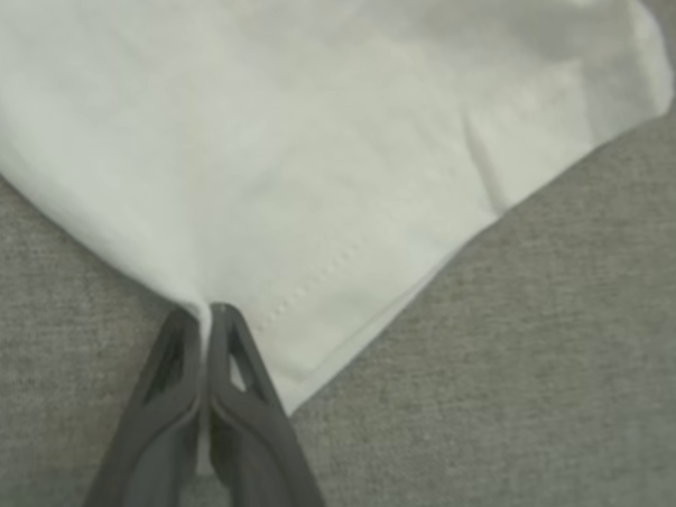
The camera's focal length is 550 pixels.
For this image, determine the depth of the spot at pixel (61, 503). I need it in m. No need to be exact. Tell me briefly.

Somewhere near 0.08 m.

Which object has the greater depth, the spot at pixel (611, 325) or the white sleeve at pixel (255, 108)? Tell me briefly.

The spot at pixel (611, 325) is deeper.

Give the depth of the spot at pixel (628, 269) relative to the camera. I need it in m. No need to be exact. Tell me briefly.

The camera is 0.13 m from the spot at pixel (628, 269).

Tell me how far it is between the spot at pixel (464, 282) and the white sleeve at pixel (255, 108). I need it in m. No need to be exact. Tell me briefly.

Roughly 0.05 m in a straight line.

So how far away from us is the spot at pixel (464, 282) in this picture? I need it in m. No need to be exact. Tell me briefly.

That's 0.12 m.

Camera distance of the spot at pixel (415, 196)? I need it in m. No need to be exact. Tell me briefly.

Roughly 0.12 m.

